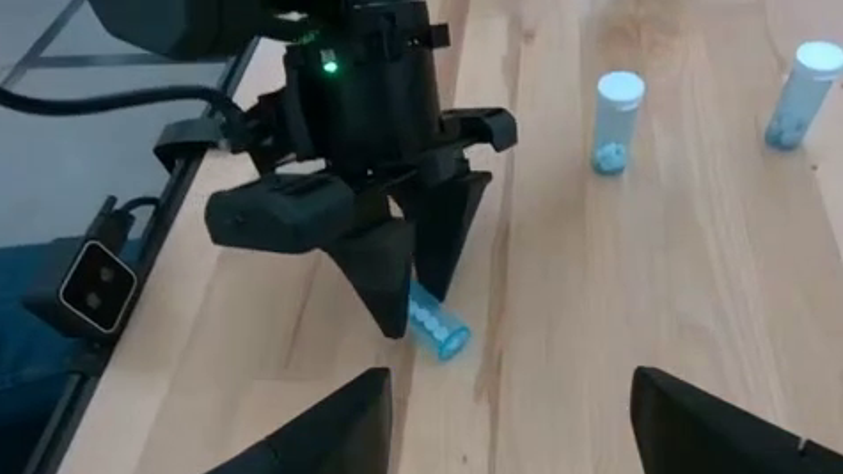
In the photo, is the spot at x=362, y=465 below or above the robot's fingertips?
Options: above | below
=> below
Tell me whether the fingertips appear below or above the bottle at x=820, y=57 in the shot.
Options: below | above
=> below
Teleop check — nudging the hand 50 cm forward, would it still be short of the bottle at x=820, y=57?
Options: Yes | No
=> No
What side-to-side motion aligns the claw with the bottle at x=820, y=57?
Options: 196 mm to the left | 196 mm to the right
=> 196 mm to the right
